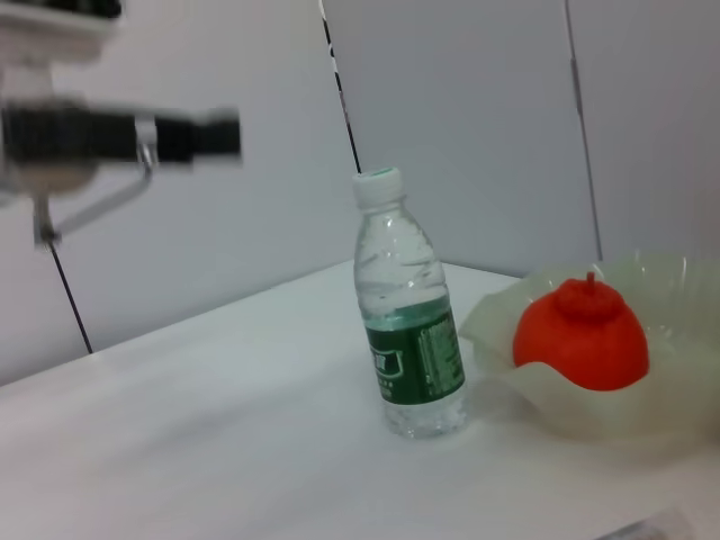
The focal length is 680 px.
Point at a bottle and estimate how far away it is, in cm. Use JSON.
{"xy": [403, 298], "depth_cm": 42.6}
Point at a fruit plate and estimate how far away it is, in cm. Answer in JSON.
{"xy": [671, 291], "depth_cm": 51.4}
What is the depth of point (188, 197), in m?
0.860
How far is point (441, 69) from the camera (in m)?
0.728
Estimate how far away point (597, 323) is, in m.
0.446
